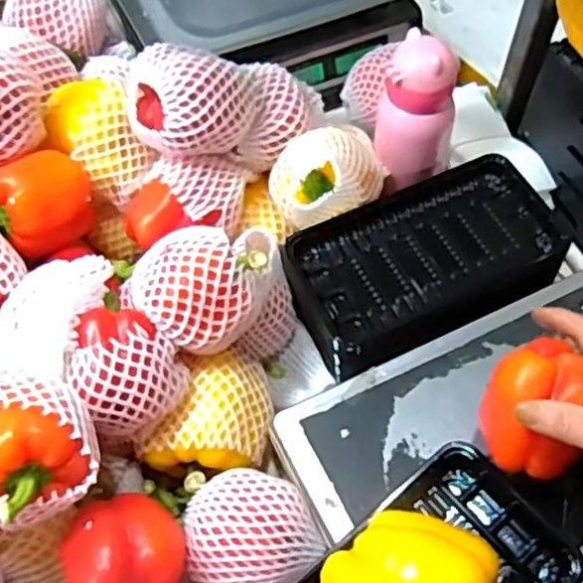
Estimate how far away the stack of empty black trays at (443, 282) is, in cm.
64.1
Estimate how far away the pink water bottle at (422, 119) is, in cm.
67.3
